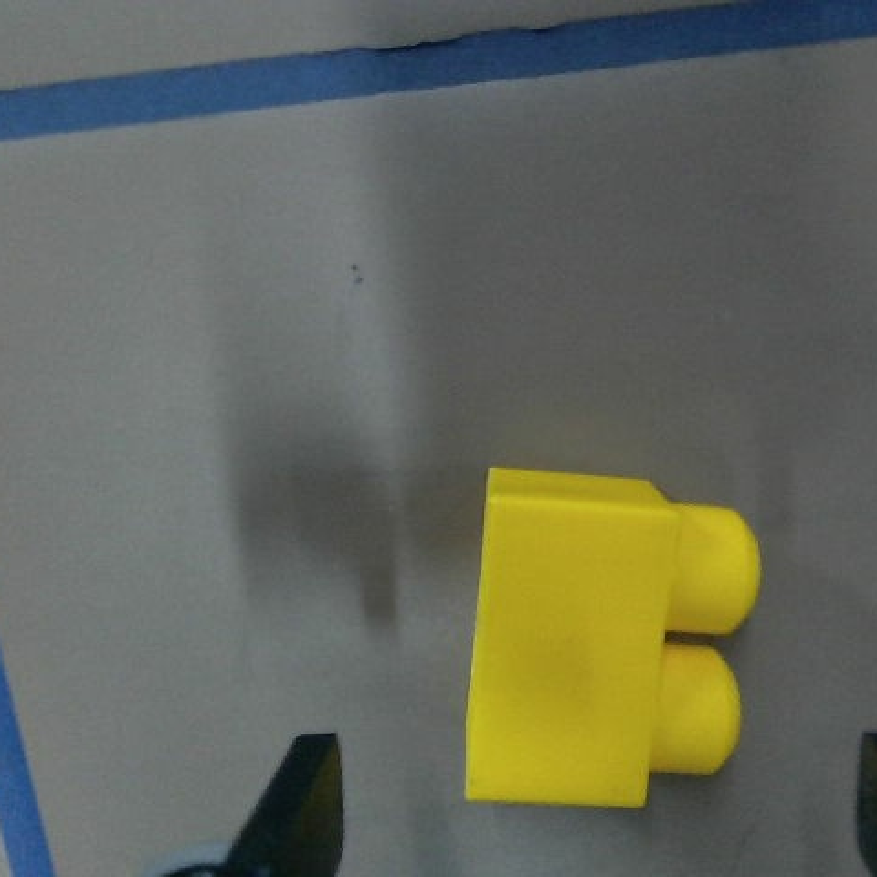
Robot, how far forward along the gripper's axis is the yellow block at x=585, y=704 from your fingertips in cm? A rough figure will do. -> Roughly 1 centimetre.
